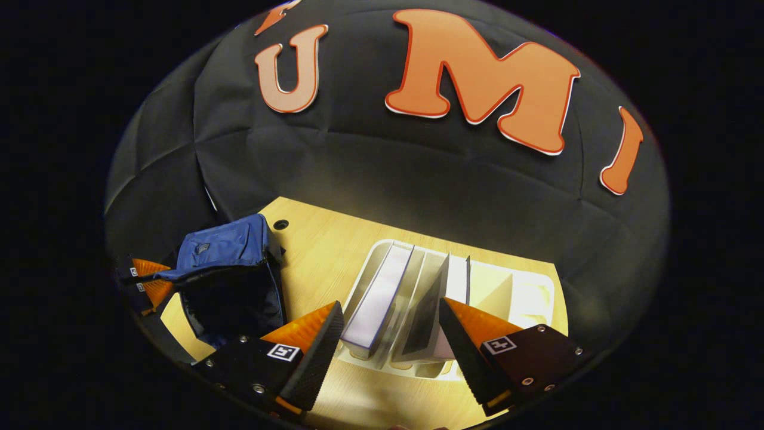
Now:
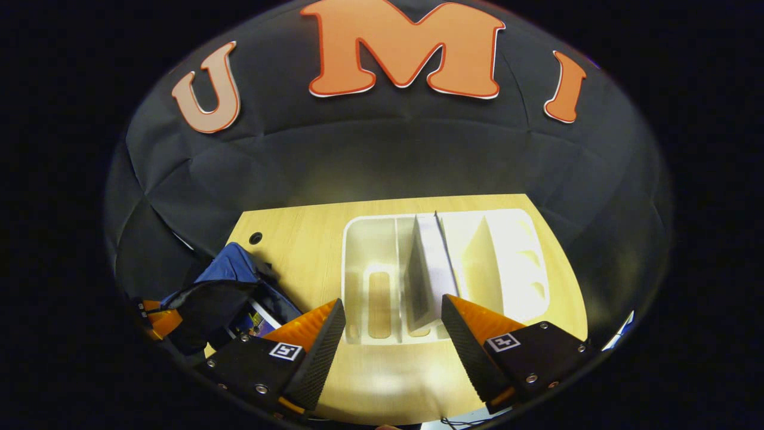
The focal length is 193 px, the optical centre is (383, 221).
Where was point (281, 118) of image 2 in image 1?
[349, 121]
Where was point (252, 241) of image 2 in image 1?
[276, 226]
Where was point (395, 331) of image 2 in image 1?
[378, 356]
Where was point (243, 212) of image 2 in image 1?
[279, 197]
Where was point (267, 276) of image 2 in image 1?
[274, 259]
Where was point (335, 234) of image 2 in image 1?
[360, 248]
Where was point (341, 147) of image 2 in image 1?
[397, 167]
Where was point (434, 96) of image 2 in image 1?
[500, 140]
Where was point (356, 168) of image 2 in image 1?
[403, 192]
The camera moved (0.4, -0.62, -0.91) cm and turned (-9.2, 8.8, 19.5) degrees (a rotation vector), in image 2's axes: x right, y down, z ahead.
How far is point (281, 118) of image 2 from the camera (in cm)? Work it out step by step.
In image 1: (349, 121)
Lens distortion: too large to triangulate
Depth by eye ≈ 29.7 cm
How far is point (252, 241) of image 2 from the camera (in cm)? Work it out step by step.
In image 1: (276, 226)
Lens distortion: too large to triangulate
Depth by eye ≈ 51.5 cm
